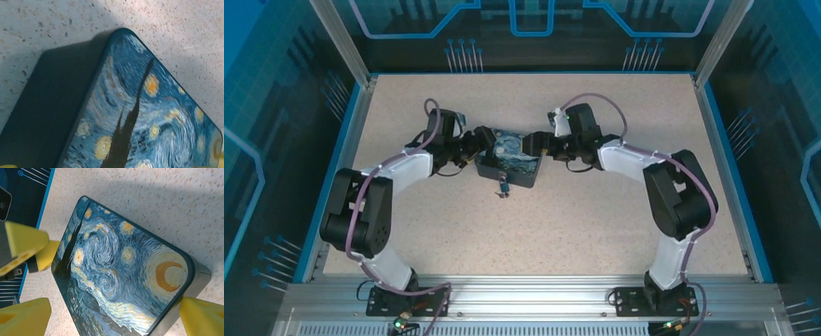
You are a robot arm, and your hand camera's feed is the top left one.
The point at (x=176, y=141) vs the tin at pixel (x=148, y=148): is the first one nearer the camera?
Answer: No
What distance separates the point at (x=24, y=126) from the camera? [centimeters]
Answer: About 11.8 cm
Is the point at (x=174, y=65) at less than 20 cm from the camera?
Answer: No
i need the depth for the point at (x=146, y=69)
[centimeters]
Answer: About 12.3 cm
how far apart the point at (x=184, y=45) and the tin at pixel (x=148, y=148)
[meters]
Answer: About 0.220 m
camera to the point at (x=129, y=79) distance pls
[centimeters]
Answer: About 11.4 cm
